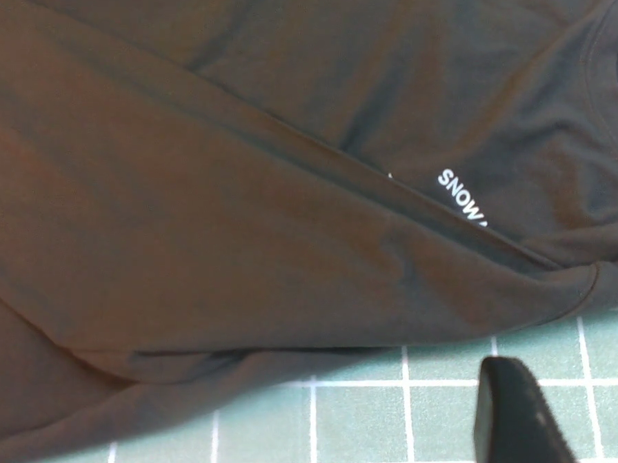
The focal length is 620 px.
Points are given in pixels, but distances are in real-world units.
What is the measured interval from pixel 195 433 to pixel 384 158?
176 mm

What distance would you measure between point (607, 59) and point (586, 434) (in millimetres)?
228

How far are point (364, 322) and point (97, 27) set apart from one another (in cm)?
23.0

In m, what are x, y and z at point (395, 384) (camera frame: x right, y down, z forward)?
(0.044, 0.077, 0.312)

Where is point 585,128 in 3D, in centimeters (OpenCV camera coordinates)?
(16.5, -6.2, 36.4)

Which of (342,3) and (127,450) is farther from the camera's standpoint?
(342,3)

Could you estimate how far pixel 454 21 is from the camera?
15.21 inches

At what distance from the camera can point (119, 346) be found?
31.3 cm

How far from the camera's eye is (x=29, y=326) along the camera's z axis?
0.32 m

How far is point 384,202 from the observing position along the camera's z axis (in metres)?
0.34

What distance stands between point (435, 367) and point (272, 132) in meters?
0.16

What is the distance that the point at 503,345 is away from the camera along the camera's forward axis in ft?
1.06

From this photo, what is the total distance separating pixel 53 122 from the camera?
35.4 cm

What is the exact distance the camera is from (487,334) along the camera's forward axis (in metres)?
0.32

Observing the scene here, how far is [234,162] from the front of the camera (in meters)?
0.35

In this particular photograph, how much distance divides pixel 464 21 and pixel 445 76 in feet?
0.14

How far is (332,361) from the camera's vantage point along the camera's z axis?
0.31 metres

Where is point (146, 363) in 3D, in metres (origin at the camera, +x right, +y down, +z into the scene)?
(-0.078, 0.064, 0.310)

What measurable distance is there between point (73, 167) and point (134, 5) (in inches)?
4.29
